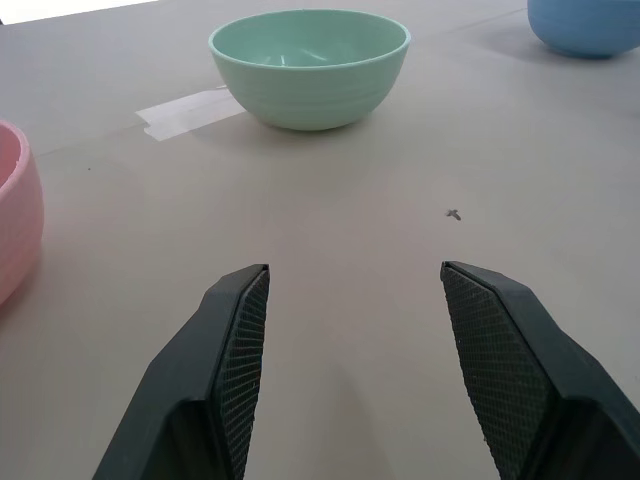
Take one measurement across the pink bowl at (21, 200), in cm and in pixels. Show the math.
Actual size: about 6.5 cm
Endpoints: (21, 282), (22, 133)
Apparent size = sqrt((22 - 21)^2 + (282 - 133)^2) = 149 px
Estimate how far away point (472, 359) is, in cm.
8.5
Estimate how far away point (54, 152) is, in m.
0.287
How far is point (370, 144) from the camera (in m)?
0.270
